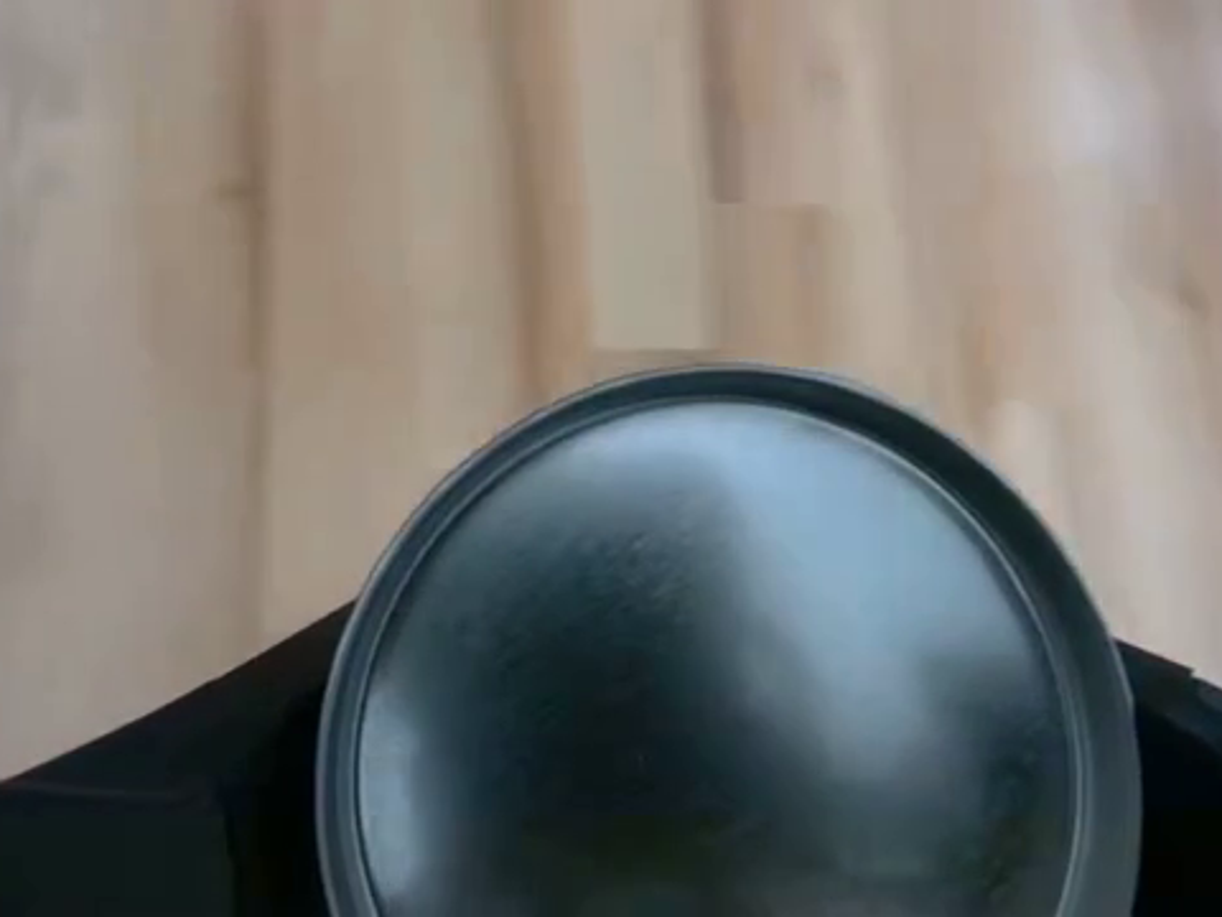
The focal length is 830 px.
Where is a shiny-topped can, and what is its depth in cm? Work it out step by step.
Location: (729, 689)
Edges: (344, 641), (1111, 641)
Apparent size = 1111 − 344 = 767 px
Physical size ≈ 6.9 cm
Depth = focal length × physical size / apparent size = 830 × 6.9 / 767 = 7.5 cm
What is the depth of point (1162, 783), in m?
0.066
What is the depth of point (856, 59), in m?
0.294
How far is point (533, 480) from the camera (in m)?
0.078
